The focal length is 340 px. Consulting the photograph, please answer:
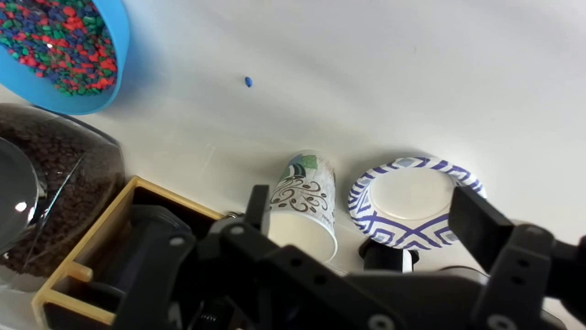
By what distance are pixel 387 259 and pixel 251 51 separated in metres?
0.32

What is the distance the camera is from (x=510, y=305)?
74 mm

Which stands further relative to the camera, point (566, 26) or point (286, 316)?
point (566, 26)

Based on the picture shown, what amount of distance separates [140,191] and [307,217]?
1.032ft

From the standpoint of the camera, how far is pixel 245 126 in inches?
15.83

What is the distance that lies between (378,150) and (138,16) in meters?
0.29

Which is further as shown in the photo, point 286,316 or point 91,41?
point 91,41

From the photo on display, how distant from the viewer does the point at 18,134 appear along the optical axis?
37.1 cm

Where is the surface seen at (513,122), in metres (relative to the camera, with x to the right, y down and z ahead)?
(0.211, -0.043, 0.325)

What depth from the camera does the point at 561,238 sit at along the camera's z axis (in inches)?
16.06

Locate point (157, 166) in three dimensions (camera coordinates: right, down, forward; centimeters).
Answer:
(-19.7, -0.1, 48.2)

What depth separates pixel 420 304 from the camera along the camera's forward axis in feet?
0.28

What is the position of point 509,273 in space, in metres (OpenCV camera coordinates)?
(0.056, 0.028, 0.087)

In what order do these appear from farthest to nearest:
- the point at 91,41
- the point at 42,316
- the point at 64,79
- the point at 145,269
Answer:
the point at 42,316 > the point at 64,79 > the point at 91,41 > the point at 145,269

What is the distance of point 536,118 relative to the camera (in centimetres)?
31.8

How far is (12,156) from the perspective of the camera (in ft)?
1.14

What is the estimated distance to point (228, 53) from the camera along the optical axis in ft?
1.13

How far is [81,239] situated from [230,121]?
24.6cm

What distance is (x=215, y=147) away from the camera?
435 mm

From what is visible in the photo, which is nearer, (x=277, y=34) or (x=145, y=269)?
(x=145, y=269)

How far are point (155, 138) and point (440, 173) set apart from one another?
0.36m

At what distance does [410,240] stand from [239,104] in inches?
10.72

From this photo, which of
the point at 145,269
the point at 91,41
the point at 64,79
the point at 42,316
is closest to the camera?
the point at 145,269
